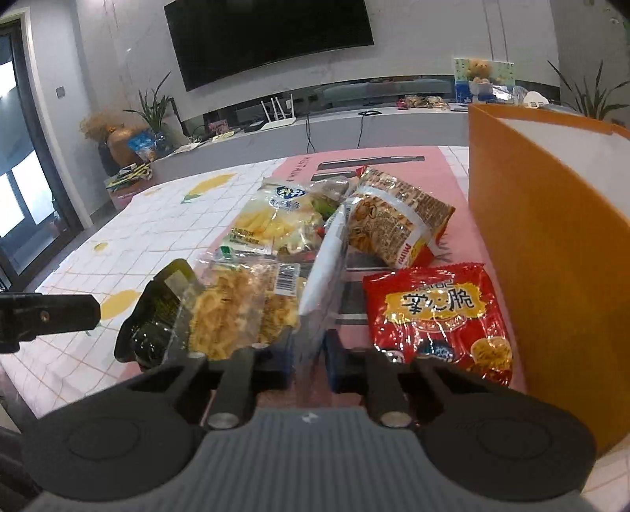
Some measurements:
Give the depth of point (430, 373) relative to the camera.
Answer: About 0.075 m.
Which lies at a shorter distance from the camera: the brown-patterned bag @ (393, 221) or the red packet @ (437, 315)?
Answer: The red packet.
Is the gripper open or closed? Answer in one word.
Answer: Open
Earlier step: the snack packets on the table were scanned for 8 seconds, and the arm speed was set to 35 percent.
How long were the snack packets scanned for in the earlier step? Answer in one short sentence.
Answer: The snack packets were scanned for 8 seconds.
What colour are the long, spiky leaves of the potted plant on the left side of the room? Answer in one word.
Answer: Green
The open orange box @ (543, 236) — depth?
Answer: About 0.117 m.
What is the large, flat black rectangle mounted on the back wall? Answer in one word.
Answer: Television
